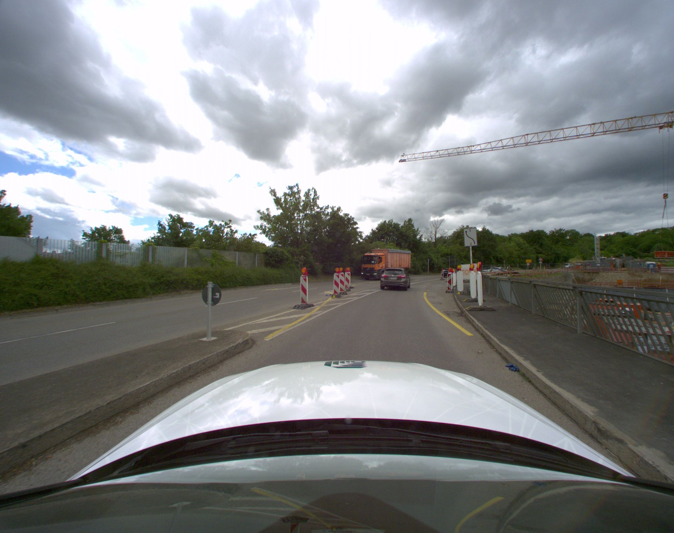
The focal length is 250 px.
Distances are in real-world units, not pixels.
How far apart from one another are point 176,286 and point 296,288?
6.87 m

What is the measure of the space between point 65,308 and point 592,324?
15.2 metres

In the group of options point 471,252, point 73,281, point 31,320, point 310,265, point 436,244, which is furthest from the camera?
point 471,252

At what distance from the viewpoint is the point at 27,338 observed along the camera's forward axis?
526 cm

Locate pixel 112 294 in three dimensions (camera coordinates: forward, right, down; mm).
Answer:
(10675, -9688, 1250)

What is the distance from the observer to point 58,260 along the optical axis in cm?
1015

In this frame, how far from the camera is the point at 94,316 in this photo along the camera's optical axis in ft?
25.6

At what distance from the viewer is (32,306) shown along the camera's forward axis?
8.55 metres

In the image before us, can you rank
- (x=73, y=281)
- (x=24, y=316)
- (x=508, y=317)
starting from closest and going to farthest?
(x=508, y=317), (x=24, y=316), (x=73, y=281)

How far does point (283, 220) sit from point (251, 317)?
63.4ft

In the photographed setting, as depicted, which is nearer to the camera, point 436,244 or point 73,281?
point 73,281

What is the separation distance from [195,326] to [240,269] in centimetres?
1236

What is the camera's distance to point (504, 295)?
10968 mm

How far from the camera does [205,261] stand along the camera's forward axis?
1673cm

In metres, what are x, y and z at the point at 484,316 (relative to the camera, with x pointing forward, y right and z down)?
(6.69, 3.80, 1.35)

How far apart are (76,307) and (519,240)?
95895 millimetres

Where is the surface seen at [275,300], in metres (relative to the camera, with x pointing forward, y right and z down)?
(10.98, -2.89, 1.53)

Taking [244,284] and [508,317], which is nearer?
[508,317]

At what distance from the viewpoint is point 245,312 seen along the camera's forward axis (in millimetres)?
8203

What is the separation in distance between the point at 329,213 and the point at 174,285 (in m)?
20.8

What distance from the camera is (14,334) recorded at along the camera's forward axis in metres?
5.69

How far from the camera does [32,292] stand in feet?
28.2

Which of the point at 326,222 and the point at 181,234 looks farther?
the point at 326,222
